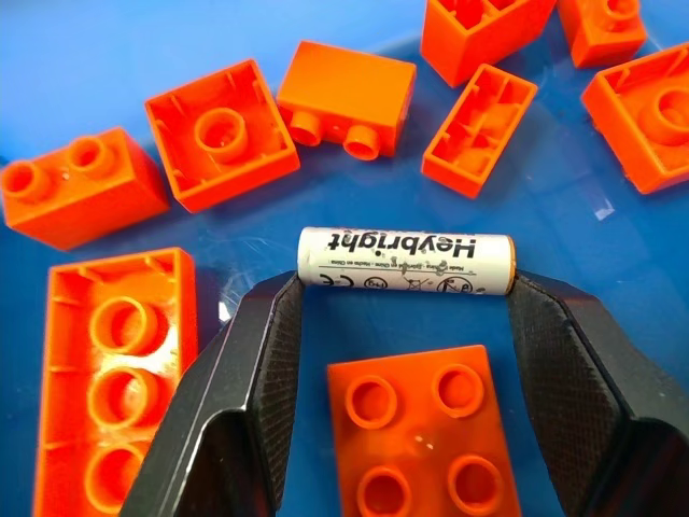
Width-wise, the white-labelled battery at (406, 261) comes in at 14 mm.
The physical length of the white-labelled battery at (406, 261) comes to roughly 50 mm.
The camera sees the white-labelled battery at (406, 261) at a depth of 99 mm.
